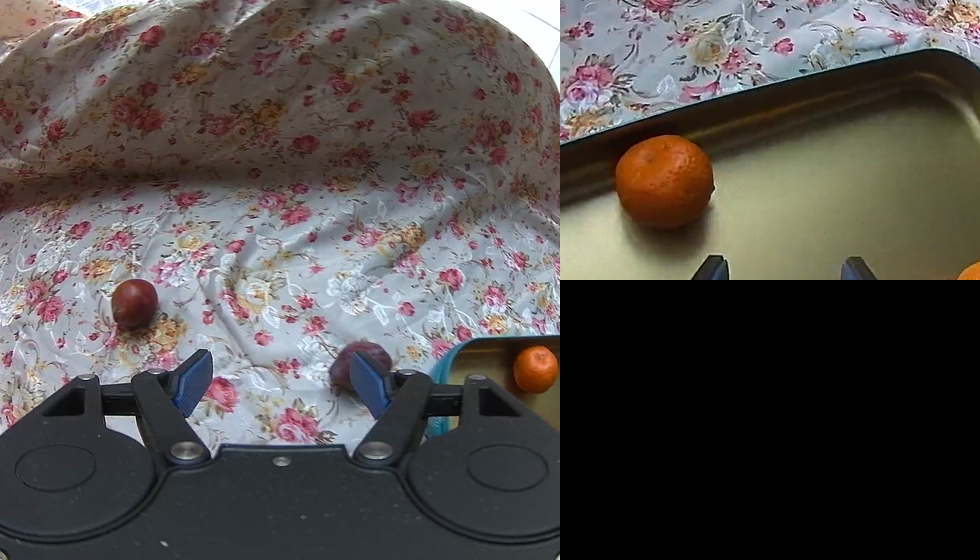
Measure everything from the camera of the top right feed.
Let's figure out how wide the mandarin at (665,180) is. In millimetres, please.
42mm.
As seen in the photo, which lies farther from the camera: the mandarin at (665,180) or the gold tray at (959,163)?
The gold tray.
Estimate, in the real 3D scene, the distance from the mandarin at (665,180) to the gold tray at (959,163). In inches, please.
6.7in.
